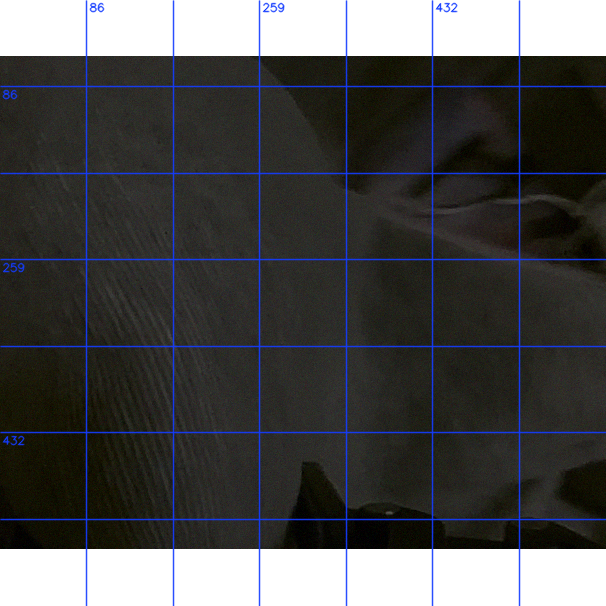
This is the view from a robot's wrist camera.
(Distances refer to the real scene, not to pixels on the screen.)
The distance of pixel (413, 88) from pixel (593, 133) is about 0.48 m.
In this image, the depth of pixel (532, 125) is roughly 1.75 m.
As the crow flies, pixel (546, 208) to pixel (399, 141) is 0.36 m.
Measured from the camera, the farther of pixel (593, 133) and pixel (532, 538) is pixel (593, 133).
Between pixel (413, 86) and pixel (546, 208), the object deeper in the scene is pixel (413, 86).
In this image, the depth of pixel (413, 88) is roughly 1.55 m.
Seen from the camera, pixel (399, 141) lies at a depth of 1.44 m.
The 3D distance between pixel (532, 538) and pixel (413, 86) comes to 1.56 m.
